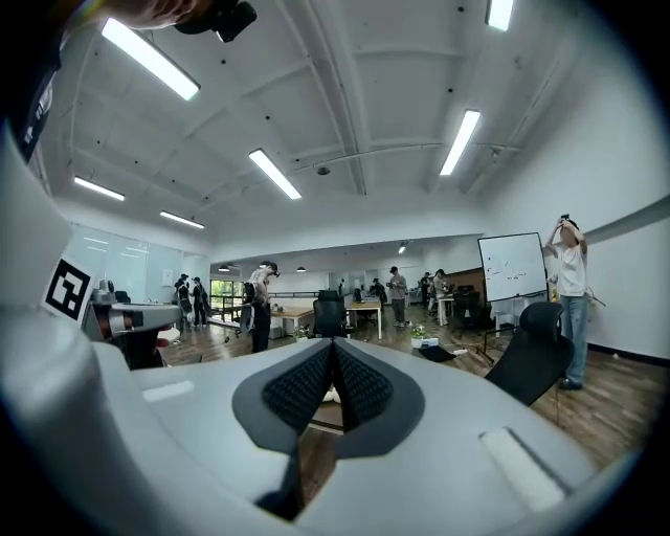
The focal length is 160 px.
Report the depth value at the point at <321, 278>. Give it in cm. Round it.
The camera sees the point at <321, 278> at a depth of 521 centimetres.
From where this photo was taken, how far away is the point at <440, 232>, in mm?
From the lens, the point at <440, 232> is about 3041 millimetres away.
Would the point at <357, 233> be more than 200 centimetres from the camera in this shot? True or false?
True.
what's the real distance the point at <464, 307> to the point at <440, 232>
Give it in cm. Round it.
As the crow flies, the point at <464, 307> to the point at <440, 232> is 162 centimetres.
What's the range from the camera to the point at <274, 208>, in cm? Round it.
Along the camera's viewing axis, the point at <274, 208> is 422 centimetres out.
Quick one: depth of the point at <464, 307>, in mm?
From the viewpoint of this photo, the point at <464, 307> is 2531 millimetres away.
